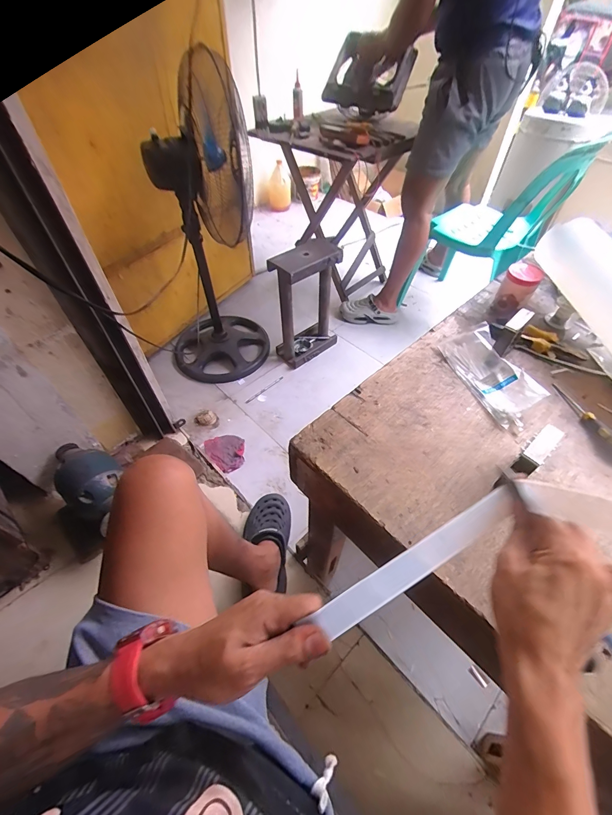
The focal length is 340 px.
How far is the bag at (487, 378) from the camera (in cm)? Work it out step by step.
Edges: (442, 342), (522, 430)
Actual size ≈ 19.1 cm
Apparent size = sqrt((522 - 442)^2 + (430 - 342)^2) = 119 px
Depth = focal length * actual size / apparent size = 340 * 19.1 / 119 = 54.6 cm
